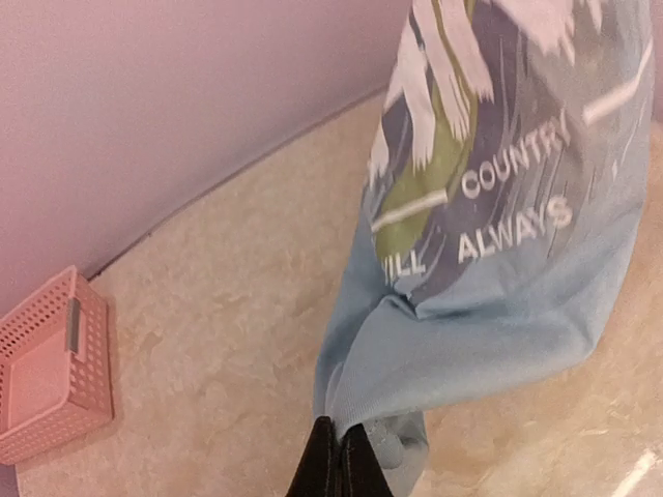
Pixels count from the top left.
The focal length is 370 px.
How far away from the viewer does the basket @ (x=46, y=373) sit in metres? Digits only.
0.416
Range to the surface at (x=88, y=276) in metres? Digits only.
0.543
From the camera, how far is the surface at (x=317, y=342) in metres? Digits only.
0.351
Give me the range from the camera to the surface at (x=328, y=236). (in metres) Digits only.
0.431
